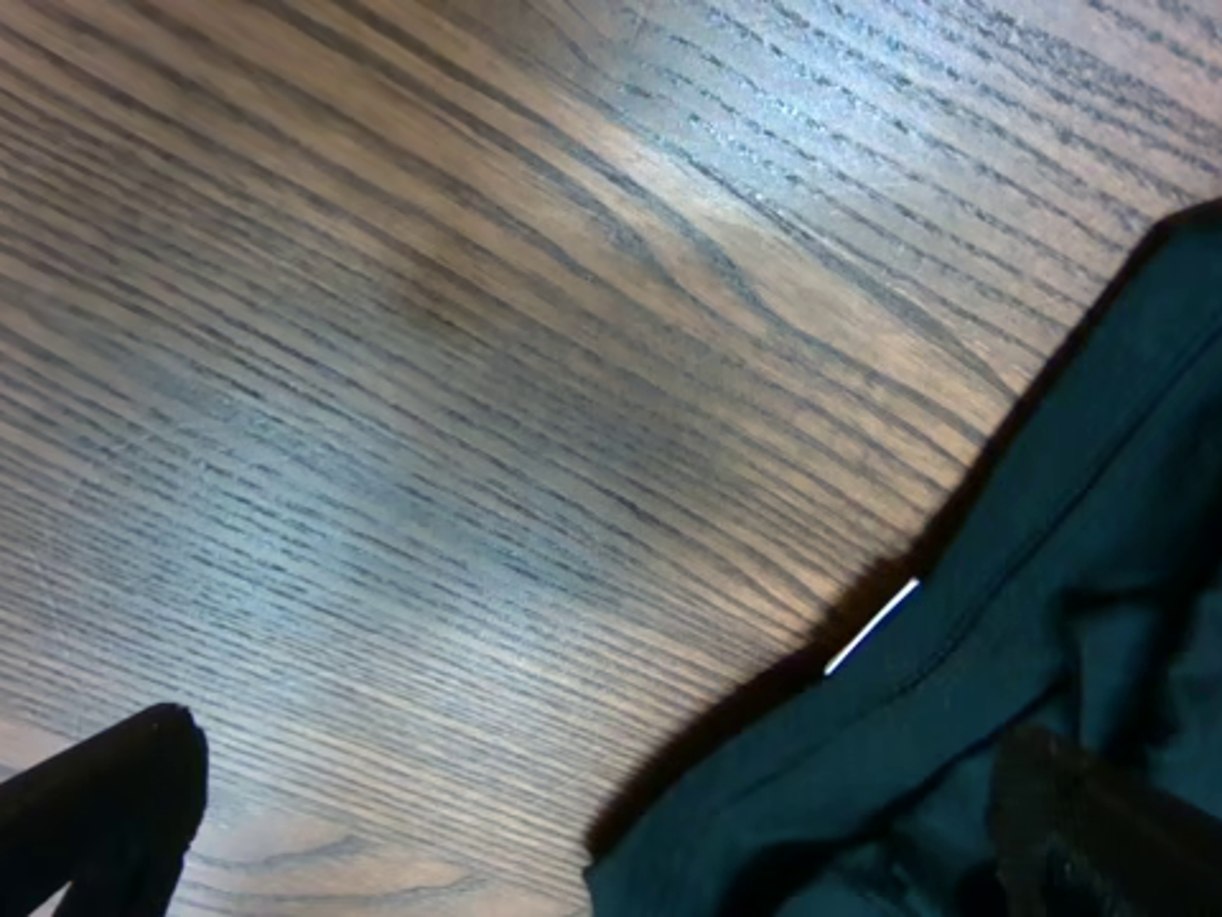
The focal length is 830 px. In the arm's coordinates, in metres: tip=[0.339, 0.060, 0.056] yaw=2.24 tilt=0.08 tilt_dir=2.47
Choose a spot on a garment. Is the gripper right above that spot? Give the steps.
Garment: at (1162, 607)
Where the gripper would land: (571, 493)
Gap right in the image ~ 0.117 m
Gap up in the image ~ -0.023 m
Image right, in the arm's axes = (cos(yaw), sin(yaw)) = (cos(2.24), sin(2.24)) = (-0.620, 0.784)
Image up, in the arm's axes = (-sin(yaw), cos(yaw)) = (-0.784, -0.620)
Move = gap right * image right + gap up * image up = 0.117 * (-0.620, 0.784) + (-0.023) * (-0.784, -0.620) = (-0.055, 0.106) m
Goal = tip + move = (0.339, 0.060) + (-0.055, 0.106) = (0.284, 0.166) m
Length of the move = sqrt((-0.055)**2 + 0.106**2) = 0.119 m
Lined up (within 0.02 m)? 0.119 >= 0.02, so no
